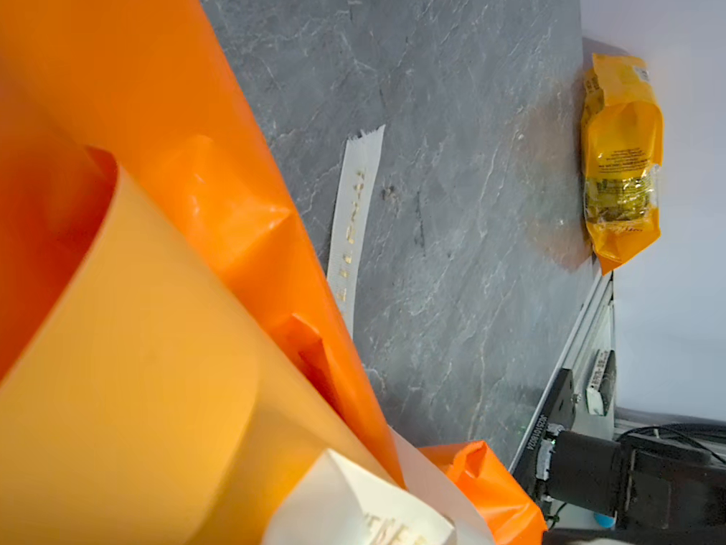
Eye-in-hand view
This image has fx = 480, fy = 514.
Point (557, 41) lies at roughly 46.7cm from the camera.
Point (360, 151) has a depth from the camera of 23.6cm.
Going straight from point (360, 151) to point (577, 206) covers 38.4cm.
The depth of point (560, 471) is 46.2cm.
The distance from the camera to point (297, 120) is 19.9cm.
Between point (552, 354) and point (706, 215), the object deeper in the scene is point (706, 215).
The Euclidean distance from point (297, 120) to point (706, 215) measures 61.1cm.
